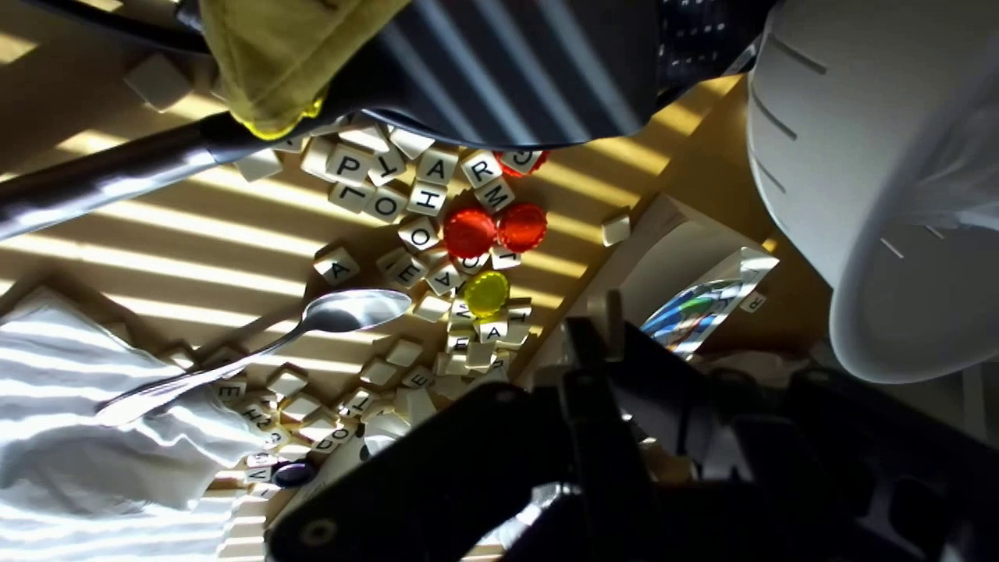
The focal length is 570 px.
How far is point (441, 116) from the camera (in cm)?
26.0
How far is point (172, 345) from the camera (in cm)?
32.0
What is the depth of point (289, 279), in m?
0.32
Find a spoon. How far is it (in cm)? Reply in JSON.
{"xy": [350, 311], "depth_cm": 33.6}
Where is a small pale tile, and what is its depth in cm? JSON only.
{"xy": [614, 324], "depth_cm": 15.5}
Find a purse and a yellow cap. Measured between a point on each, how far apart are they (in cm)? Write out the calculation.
Purse: pixel (286, 58), depth ≈ 15.1 cm
Yellow cap: pixel (487, 293), depth ≈ 36.4 cm
Difference across the image ≈ 8.1 cm
Depth difference = 36.4 − 15.1 = 21.3 cm
Straight-line distance = √(difference across the image² + depth difference²) = √(8.1² + 21.3²) = 22.8 cm
